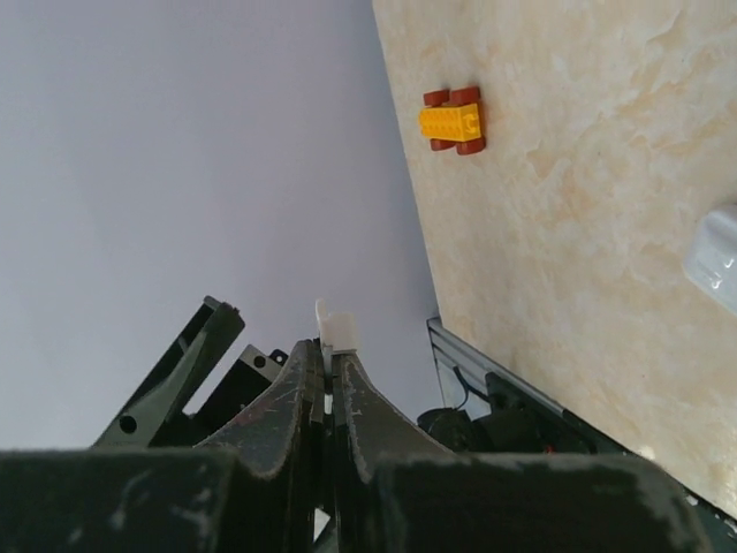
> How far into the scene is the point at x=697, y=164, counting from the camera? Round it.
about 29 centimeters
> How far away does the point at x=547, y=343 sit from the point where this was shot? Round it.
about 50 centimeters
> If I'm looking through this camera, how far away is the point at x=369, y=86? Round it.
about 75 centimeters
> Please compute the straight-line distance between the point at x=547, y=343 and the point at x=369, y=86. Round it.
about 47 centimeters
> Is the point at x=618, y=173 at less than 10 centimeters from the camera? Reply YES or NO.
NO
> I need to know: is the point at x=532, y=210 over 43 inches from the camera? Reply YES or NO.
NO
